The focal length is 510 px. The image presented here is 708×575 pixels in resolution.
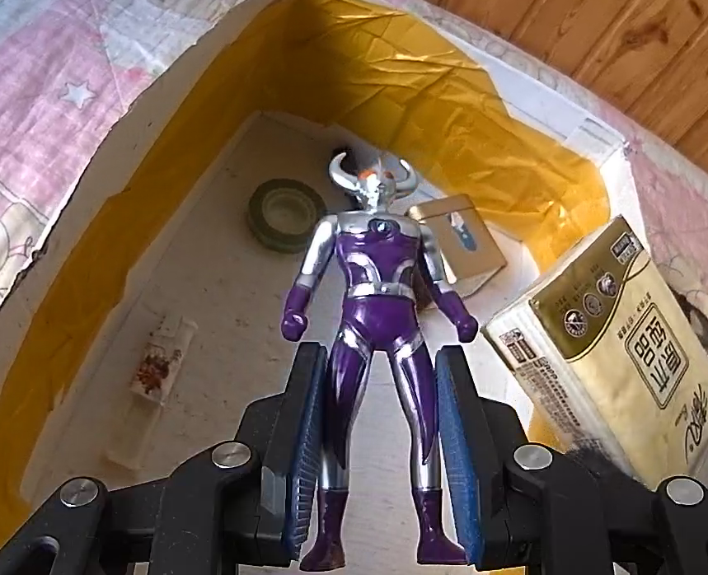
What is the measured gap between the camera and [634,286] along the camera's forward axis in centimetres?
11.9

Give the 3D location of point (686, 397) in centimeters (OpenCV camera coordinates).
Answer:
(8.9, 3.3, 11.5)

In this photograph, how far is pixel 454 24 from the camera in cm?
48.4

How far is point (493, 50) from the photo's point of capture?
1.585 ft

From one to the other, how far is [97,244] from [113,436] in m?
0.092

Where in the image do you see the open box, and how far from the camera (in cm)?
(186, 93), 20.0 cm

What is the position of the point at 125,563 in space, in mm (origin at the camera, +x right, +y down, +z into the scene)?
(-38, 47, 70)

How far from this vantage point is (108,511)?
0.071 m

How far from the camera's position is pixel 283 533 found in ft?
0.234

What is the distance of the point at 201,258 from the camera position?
27.0 cm

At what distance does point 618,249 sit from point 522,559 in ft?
0.284

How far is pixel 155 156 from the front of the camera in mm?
198

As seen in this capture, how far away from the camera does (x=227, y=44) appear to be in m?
0.215

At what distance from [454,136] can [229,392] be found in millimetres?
201

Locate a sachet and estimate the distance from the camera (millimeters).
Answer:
(153, 366), 225 millimeters

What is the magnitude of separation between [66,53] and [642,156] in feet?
1.914

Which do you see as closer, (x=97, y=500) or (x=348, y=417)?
(x=97, y=500)

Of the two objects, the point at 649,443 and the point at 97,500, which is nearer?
the point at 97,500
